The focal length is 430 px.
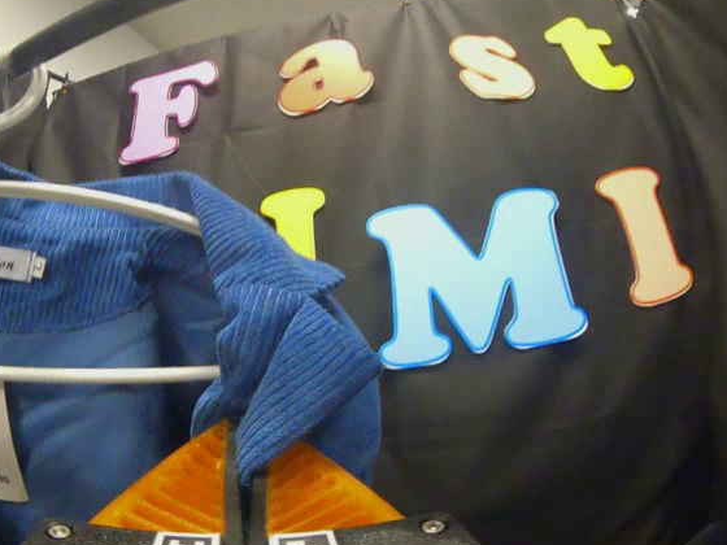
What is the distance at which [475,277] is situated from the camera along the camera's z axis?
65.7 centimetres

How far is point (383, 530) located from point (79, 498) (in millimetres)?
147

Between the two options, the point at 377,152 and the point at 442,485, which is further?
the point at 377,152

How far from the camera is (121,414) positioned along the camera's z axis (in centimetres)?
15.4

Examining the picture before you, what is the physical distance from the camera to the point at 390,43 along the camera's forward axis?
85.3cm

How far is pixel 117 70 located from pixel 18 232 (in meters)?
1.15

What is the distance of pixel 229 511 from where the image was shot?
0.277 ft

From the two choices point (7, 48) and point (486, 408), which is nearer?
point (7, 48)

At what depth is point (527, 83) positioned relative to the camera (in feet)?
2.54

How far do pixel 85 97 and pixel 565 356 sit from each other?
4.425 ft

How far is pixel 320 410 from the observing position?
11.6 centimetres

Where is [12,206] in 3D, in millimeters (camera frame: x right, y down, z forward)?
(-157, -31, 137)

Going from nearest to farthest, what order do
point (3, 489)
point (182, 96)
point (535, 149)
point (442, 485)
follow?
point (3, 489) → point (442, 485) → point (535, 149) → point (182, 96)

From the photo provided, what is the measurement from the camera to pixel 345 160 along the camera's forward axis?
0.76 meters

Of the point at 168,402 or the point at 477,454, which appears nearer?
the point at 168,402

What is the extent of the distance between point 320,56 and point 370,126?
28.2 cm

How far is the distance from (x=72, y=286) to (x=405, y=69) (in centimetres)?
87.3

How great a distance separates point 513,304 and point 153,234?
582 millimetres

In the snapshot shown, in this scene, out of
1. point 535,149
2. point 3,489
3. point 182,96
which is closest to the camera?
point 3,489

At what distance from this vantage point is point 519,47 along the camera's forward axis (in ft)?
2.66

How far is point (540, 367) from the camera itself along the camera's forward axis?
0.60 m

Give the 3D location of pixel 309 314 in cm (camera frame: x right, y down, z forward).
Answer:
(-1.6, 1.5, 12.6)

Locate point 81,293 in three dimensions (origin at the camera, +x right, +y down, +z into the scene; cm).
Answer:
(-12.1, 1.4, 15.2)
